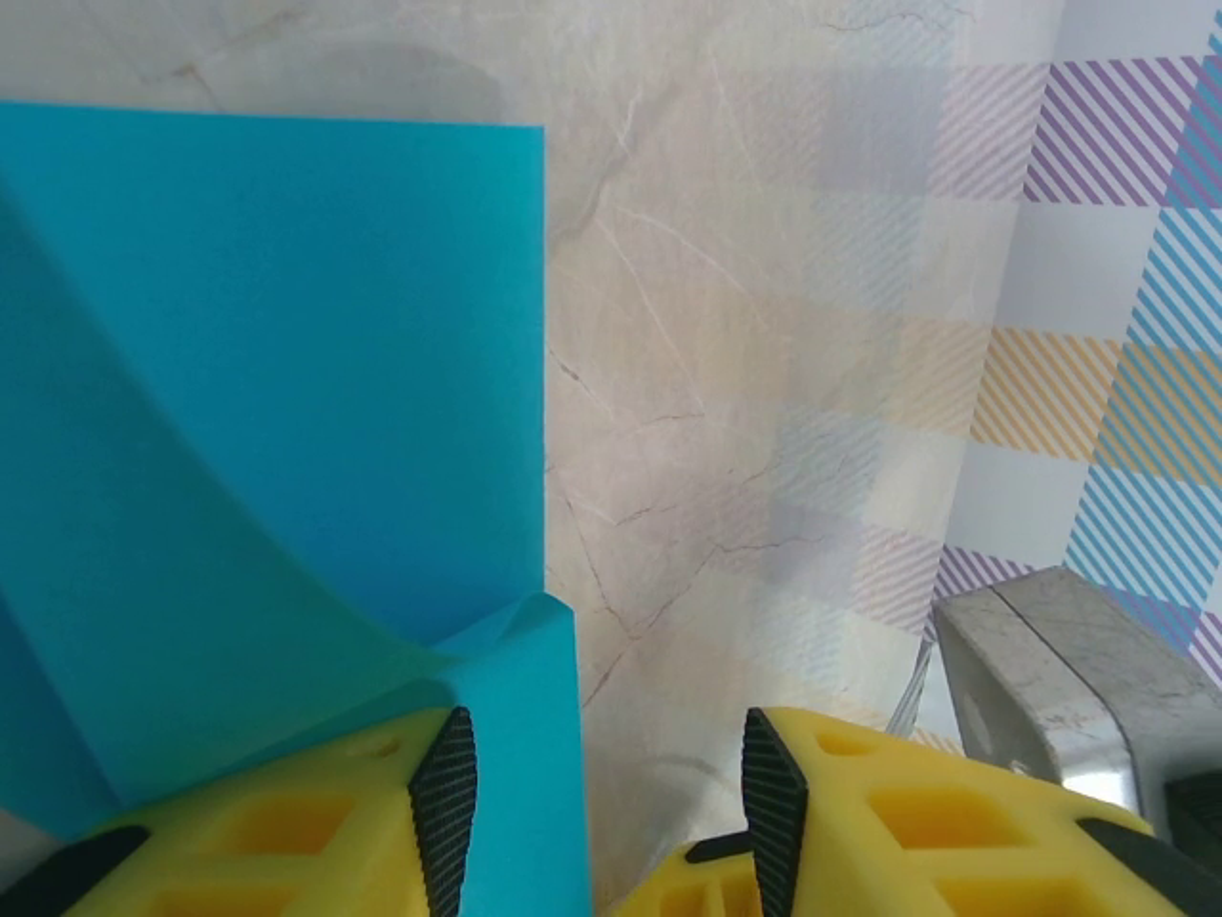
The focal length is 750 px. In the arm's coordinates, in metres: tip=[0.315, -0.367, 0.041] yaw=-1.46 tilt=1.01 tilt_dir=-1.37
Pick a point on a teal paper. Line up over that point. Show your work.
Teal paper: pixel (270, 383)
Spot straight below the gripper: (518, 705)
Gap right in the image ≈ -0.024 m
Gap up in the image ≈ 0.050 m
Image right, in the arm's axes = (cos(yaw), sin(yaw)) = (cos(-1.46), sin(-1.46)) = (0.111, -0.994)
Image up, in the arm's axes = (-sin(yaw), cos(yaw)) = (0.994, 0.111)
Move = gap right × image right + gap up × image up = -0.024 × (0.111, -0.994) + 0.050 × (0.994, 0.111) = (0.047, 0.029) m
Target = tip + move = (0.315, -0.367) + (0.047, 0.029) = (0.362, -0.338) m
Distance to move = √(0.047² + 0.029²) = 0.055 m
Lined up to begin with (within 0.02 m)? 0.055 ≥ 0.02, so no
